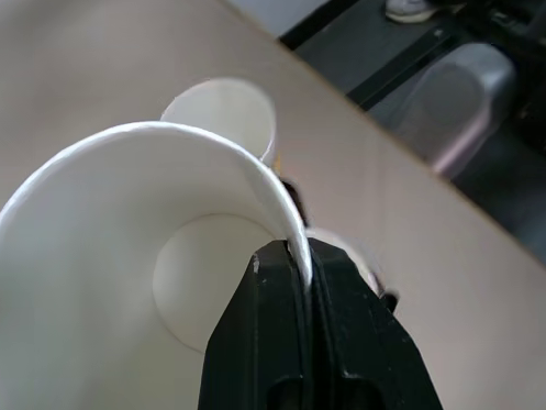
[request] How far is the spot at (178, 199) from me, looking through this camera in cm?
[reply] I'd estimate 13.2 centimeters.
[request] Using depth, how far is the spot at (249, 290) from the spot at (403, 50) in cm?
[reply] I get 116.3 centimeters.
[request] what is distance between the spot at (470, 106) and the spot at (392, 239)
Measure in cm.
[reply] 22.9 centimeters
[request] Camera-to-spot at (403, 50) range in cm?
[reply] 111.2 centimeters or so.
